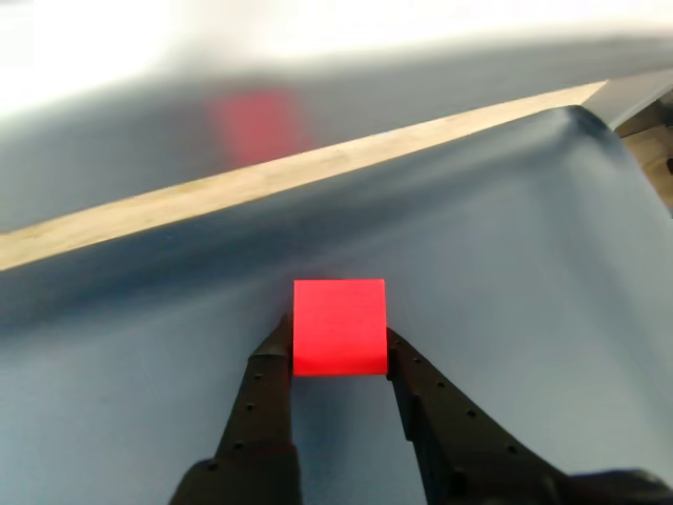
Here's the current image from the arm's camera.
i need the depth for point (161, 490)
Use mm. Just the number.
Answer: 119
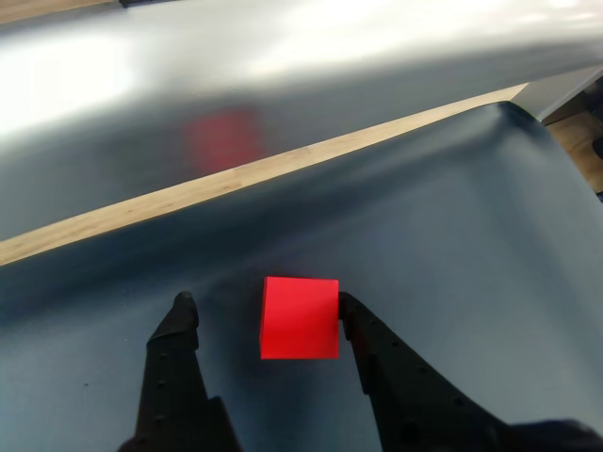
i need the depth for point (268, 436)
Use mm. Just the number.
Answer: 118
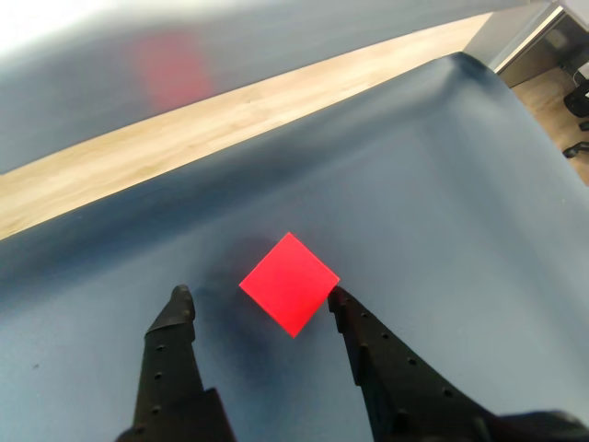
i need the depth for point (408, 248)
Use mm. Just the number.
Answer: 153
